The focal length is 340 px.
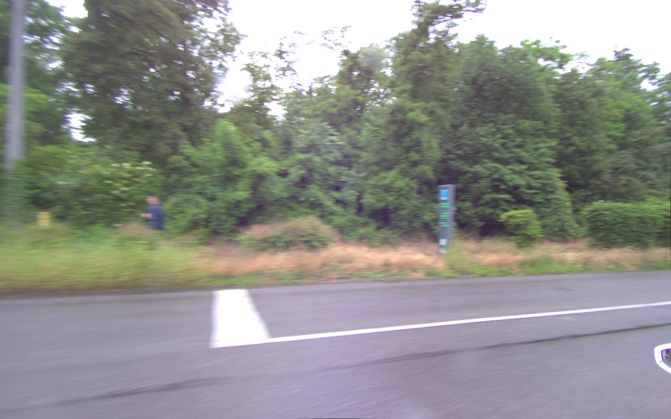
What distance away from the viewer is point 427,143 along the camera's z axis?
48.8 ft

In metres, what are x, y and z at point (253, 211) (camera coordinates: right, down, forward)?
(-3.37, -0.03, 13.65)

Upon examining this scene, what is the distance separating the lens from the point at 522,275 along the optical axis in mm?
9085

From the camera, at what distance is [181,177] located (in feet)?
50.1

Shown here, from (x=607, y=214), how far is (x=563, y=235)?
7566 millimetres

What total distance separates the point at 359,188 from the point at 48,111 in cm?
3214

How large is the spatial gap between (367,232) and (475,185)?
5.97 m

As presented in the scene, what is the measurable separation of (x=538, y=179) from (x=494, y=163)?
11.6ft

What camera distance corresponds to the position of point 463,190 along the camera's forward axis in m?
17.2

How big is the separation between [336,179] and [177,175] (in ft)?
23.5

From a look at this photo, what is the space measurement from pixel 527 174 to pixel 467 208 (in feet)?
11.8

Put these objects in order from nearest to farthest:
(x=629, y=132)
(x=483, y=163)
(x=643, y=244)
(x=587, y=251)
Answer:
1. (x=587, y=251)
2. (x=643, y=244)
3. (x=483, y=163)
4. (x=629, y=132)

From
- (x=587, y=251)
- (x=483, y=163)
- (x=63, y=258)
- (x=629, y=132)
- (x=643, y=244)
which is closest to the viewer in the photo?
(x=63, y=258)

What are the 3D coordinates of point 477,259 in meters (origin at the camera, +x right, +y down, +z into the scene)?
(3.86, 1.26, 9.52)

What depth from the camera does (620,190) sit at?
20994 mm

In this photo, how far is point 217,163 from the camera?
12.6m

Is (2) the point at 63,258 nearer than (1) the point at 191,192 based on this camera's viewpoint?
Yes

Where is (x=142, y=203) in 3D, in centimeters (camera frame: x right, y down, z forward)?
(-804, -33, 1412)

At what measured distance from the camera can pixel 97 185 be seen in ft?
44.6

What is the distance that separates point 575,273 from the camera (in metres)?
8.94

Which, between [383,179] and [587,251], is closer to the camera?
[587,251]

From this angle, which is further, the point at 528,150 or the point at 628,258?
the point at 528,150

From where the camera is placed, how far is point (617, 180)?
20.1 metres
